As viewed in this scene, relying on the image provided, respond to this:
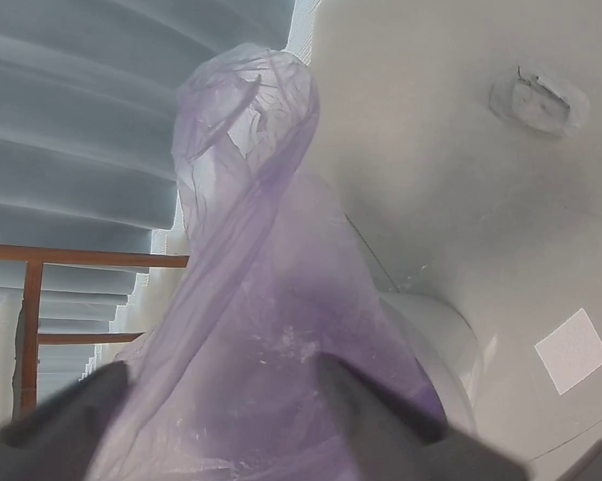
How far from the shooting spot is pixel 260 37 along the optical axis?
0.48 metres

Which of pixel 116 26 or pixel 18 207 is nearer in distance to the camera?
pixel 116 26

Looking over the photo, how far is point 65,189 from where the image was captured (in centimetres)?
53.2

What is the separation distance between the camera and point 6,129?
12.05 inches

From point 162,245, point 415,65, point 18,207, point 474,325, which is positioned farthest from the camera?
point 162,245

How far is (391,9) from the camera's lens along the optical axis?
1.305ft

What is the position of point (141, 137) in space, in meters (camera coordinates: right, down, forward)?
(-0.356, -0.240, 0.544)

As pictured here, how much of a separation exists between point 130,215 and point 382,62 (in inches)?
28.14

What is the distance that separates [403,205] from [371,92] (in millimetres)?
188

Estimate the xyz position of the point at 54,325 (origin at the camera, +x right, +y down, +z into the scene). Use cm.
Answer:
(-99.2, 38.1, 84.7)

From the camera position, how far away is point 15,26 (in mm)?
210

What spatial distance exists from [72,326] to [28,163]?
0.82 metres

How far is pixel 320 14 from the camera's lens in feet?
1.64

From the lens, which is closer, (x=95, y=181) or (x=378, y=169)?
(x=378, y=169)

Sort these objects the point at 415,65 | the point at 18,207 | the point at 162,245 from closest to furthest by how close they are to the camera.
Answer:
the point at 415,65, the point at 18,207, the point at 162,245

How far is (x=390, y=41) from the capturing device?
0.40 m

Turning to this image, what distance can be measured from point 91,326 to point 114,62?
1.12 m

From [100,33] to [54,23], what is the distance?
0.09 metres

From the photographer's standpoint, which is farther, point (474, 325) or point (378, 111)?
point (378, 111)

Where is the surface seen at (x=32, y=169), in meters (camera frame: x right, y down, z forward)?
(-0.623, -0.168, 0.451)

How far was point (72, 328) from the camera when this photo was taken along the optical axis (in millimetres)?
917

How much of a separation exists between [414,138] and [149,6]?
51.5 cm

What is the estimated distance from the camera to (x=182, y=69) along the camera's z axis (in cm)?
47.1
